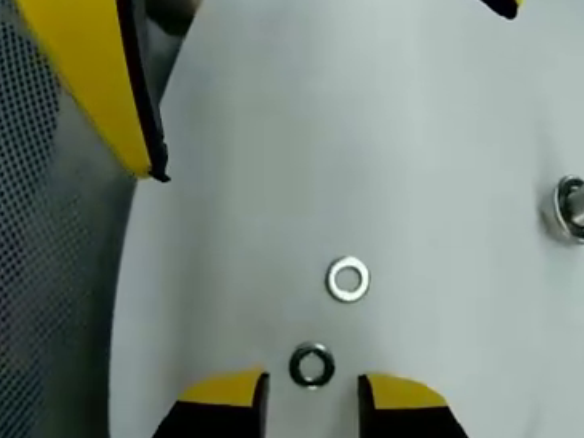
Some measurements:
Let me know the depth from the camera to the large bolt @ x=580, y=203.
0.117m.

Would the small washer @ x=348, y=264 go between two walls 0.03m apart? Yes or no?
Yes.

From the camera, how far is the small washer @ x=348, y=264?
0.143m.

